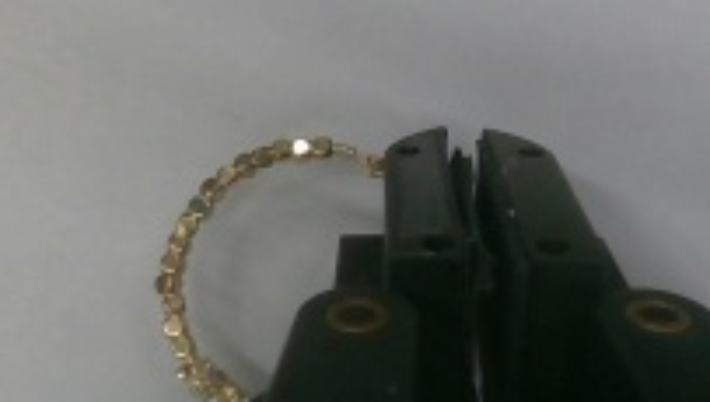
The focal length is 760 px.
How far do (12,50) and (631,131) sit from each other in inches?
4.26

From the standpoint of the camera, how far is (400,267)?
7.6 cm

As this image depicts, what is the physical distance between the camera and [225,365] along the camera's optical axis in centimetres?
11.6

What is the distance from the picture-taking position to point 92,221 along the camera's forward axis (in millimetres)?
124

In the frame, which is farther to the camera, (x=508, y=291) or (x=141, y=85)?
(x=141, y=85)

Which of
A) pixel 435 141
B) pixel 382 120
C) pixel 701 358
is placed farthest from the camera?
pixel 382 120

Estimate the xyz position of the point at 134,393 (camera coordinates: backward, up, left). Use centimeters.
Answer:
(-11.6, -2.8, 3.2)

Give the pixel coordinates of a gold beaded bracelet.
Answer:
[180, 246]

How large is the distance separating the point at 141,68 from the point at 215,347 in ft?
0.17

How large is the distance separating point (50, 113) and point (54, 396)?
4.7cm

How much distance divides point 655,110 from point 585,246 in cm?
6.0

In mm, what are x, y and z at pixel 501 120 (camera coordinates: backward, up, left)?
(-126, 14, -25)

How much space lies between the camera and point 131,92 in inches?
5.18

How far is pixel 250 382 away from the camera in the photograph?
106 millimetres

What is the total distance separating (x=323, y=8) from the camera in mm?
135

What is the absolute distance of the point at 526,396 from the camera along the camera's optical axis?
75 mm

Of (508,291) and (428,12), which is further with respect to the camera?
(428,12)

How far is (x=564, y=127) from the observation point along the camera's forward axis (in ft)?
0.41
